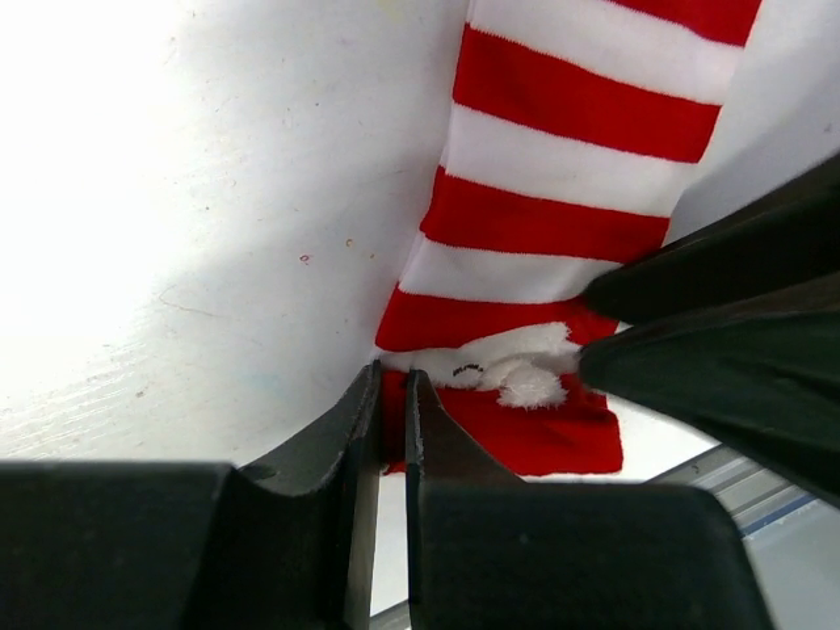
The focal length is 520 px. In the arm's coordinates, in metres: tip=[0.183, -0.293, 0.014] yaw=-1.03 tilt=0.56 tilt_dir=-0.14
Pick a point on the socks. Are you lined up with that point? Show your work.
Socks: at (565, 158)
Where the gripper would land: (389, 366)
Offset right in the picture ~ 0.045 m
Offset up in the picture ~ 0.061 m
Picture right, in the arm's axes = (cos(yaw), sin(yaw)) = (cos(-1.03), sin(-1.03)) = (0.515, -0.857)
Picture up, in the arm's axes = (-sin(yaw), cos(yaw)) = (0.857, 0.515)
Move = offset right * picture right + offset up * picture up = 0.045 * (0.515, -0.857) + 0.061 * (0.857, 0.515) = (0.075, -0.007) m
New position = tip + move = (0.183, -0.293) + (0.075, -0.007) = (0.258, -0.300) m
Length of the move = sqrt(0.075**2 + (-0.007)**2) = 0.075 m
Lined up (within 0.02 m)? 0.075 >= 0.02, so no
